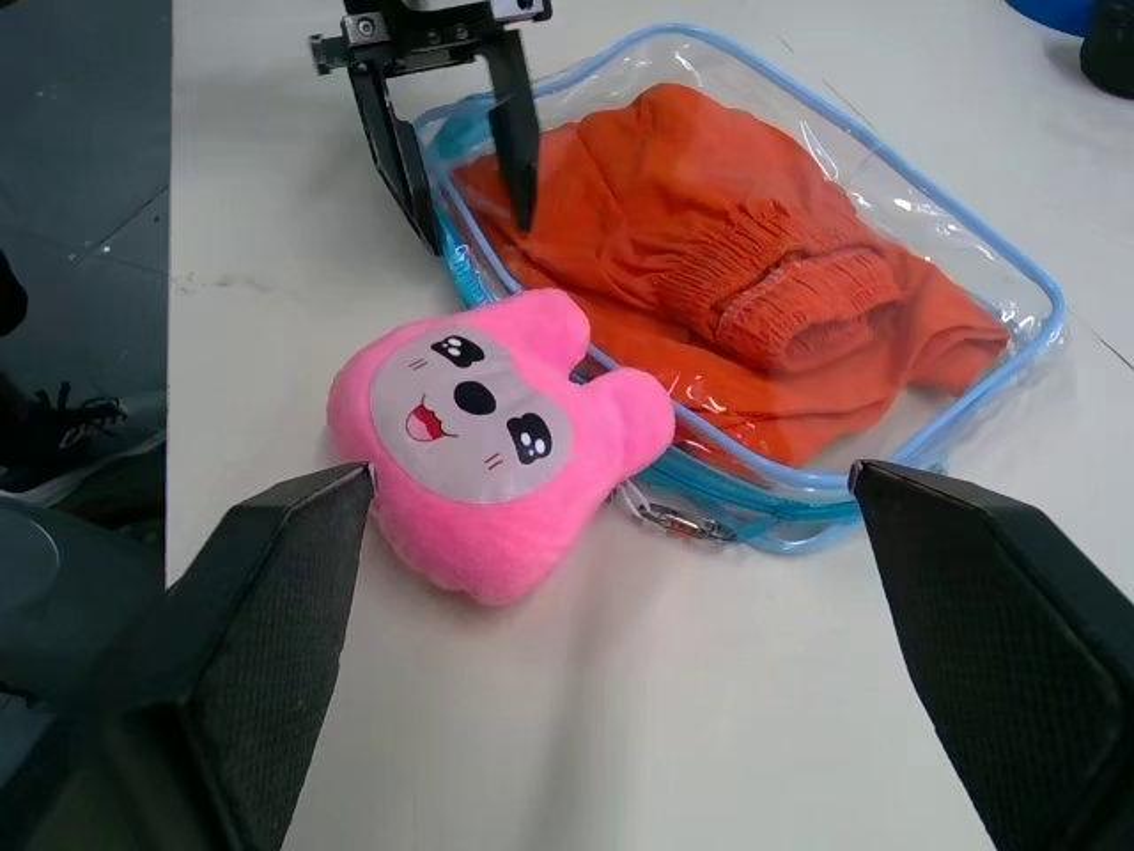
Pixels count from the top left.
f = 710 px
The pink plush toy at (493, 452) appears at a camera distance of 18.6cm.
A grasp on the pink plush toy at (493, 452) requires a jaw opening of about 9.1cm.
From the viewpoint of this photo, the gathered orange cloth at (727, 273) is 27.3cm away.
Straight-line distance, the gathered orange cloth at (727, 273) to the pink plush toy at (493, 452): 13.7cm.
